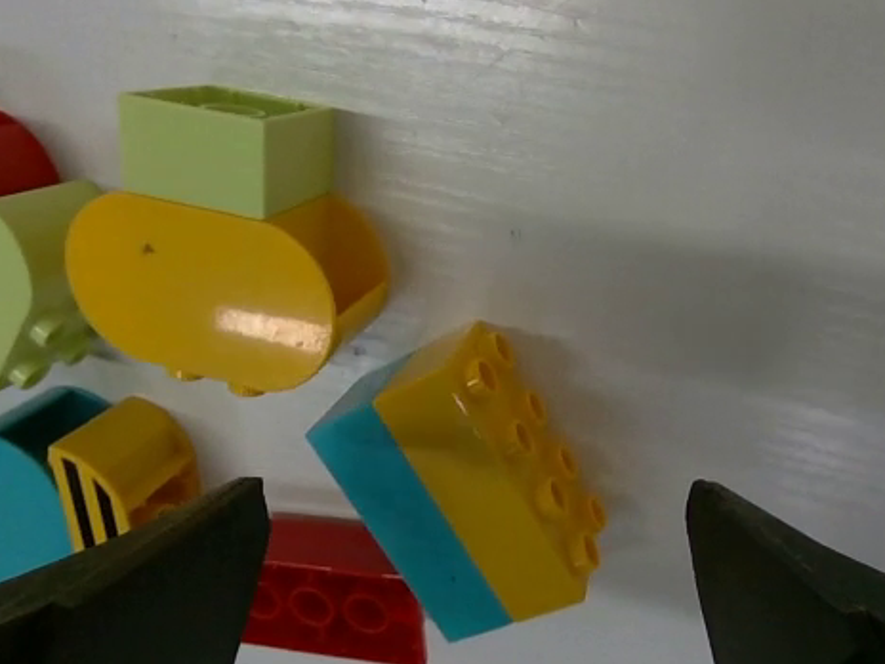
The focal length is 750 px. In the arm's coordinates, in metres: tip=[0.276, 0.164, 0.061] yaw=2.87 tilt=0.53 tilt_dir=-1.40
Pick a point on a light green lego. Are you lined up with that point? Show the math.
Light green lego: at (222, 149)
Going straight down, the gripper lands at: (487, 474)
Gap right in the picture ≈ -0.051 m
Gap up in the picture ≈ 0.065 m
Picture right, in the arm's axes = (cos(yaw), sin(yaw)) = (cos(2.87), sin(2.87)) = (-0.963, 0.268)
Picture up, in the arm's axes = (-sin(yaw), cos(yaw)) = (-0.268, -0.963)
Move = gap right · picture right + gap up · picture up = -0.051 · (-0.963, 0.268) + 0.065 · (-0.268, -0.963) = (0.032, -0.076) m
Target = tip + move = (0.276, 0.164) + (0.032, -0.076) = (0.308, 0.088) m
Length of the move = √(0.032² + (-0.076)²) = 0.082 m
Lined up (within 0.02 m)? 0.082 ≥ 0.02, so no
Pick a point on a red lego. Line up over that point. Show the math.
Red lego: at (330, 598)
Going straight down, the gripper lands at: (487, 474)
Gap right in the picture ≈ -0.048 m
Gap up in the picture ≈ -0.051 m
Picture right, in the arm's axes = (cos(yaw), sin(yaw)) = (cos(2.87), sin(2.87)) = (-0.963, 0.268)
Picture up, in the arm's axes = (-sin(yaw), cos(yaw)) = (-0.268, -0.963)
Move = gap right · picture right + gap up · picture up = -0.048 · (-0.963, 0.268) + (-0.051) · (-0.268, -0.963) = (0.060, 0.036) m
Target = tip + move = (0.276, 0.164) + (0.060, 0.036) = (0.336, 0.200) m
Length of the move = √(0.060² + 0.036²) = 0.070 m
Lined up before the move (within 0.02 m)? 0.070 ≥ 0.02, so no
